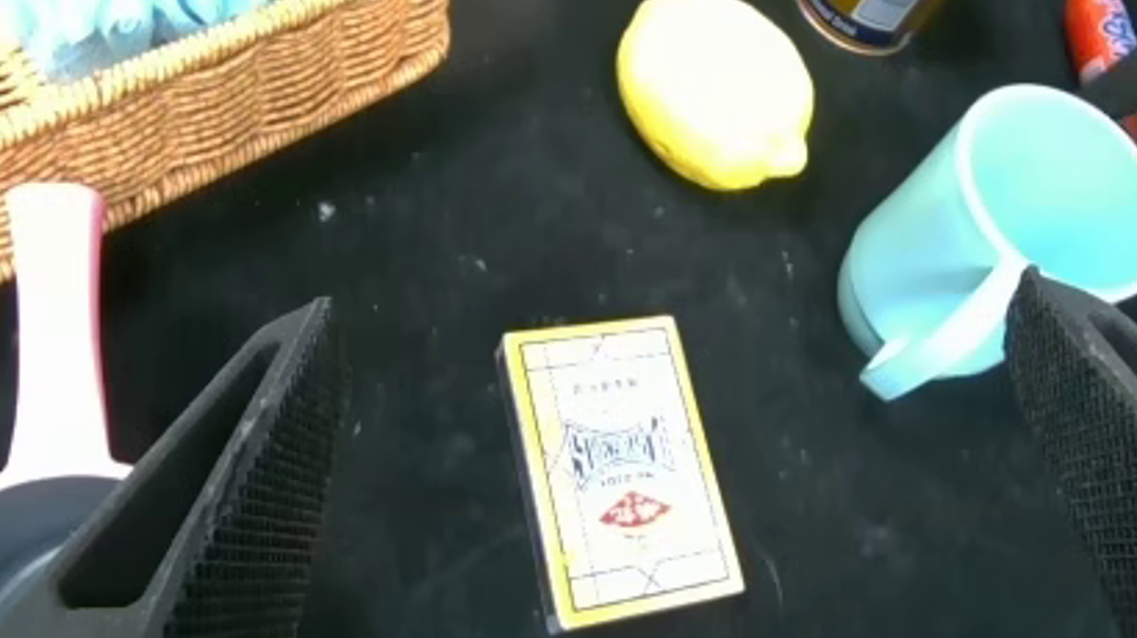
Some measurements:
Input: Sanity check: how long is the box really? Round it. Use a full sentence.
Output: A ruler laid along the box would read about 10 centimeters.
Input: Does the box surpass 8.8 centimeters in width? Answer yes or no.
Output: no
